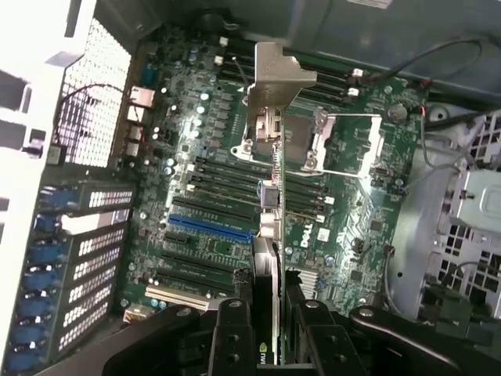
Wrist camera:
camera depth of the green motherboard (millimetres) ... 338
